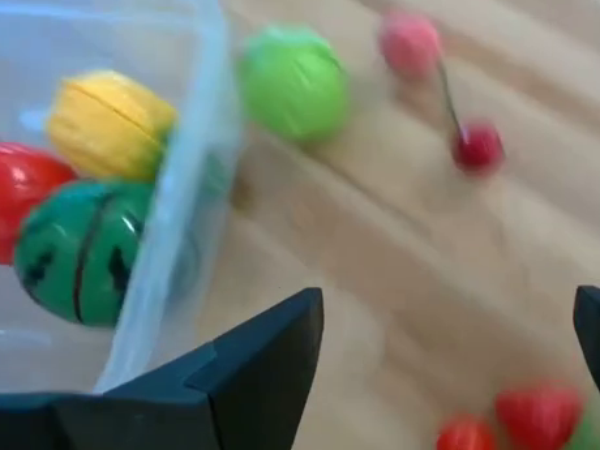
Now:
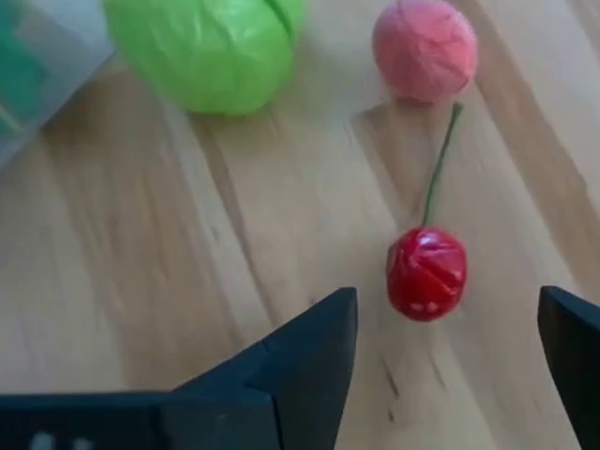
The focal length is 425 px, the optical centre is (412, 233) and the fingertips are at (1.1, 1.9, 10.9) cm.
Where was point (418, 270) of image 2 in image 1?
[472, 143]
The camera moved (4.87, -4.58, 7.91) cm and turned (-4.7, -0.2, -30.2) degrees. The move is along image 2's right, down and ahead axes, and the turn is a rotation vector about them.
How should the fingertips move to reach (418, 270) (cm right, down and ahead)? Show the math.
In image 1: (472, 143)
Lens distortion: small
With the camera's turn undone = (472, 143) rotated by (4.7, 0.2, 30.2) degrees = (521, 151)
Disparity in y = 151 - 270 = -119 px
Pixels from centre = 151 - 233 = -82 px
Depth = (focal length * move down - pixels from centre * move ahead) / disparity = (425 * (-4.58) - (-82) * 7.91) / (-119) = (-1946.5 - (-648.62)) / (-119) = -1297.88 / (-119) = 10.9 cm
Right of the camera = (x - centre x) * depth / focal length = (418 - 412) * 10.9 / 425 = 0.2 cm
Down from the camera = (y - centre y) * depth / focal length = (270 - 233) * 10.9 / 425 = 0.9 cm
From the fingertips = (right, down, depth) - fingertips = (0.2, 0.9, 10.9) - (1.1, 1.9, 10.9) = (-0.9, -1.0, 0.0) cm
If I closed now, would that point be between the fingertips? yes
